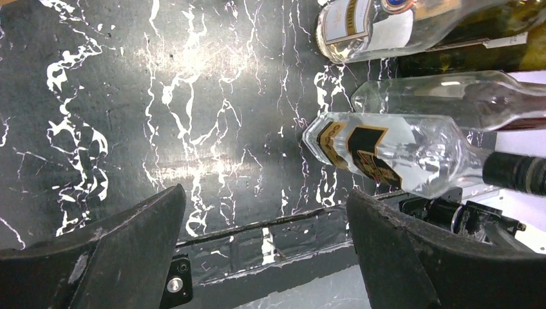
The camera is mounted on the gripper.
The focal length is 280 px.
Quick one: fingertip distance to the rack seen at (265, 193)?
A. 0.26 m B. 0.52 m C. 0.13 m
A. 0.26 m
